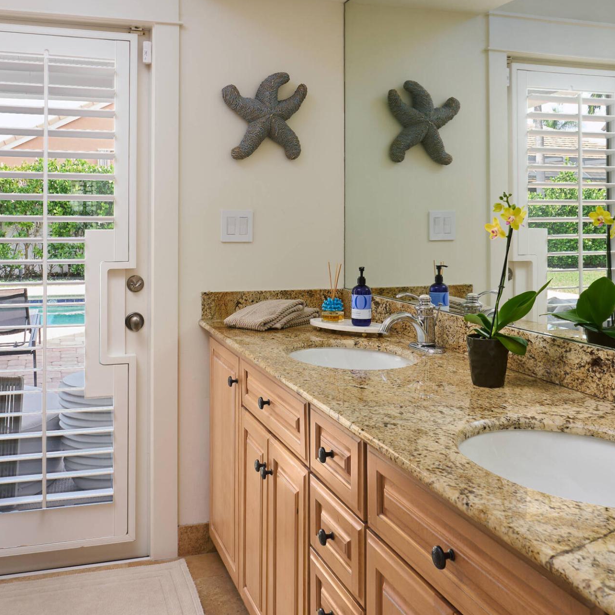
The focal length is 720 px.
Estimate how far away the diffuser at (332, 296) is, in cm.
252.2
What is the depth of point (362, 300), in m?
2.318
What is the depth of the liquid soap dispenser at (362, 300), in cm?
235.0
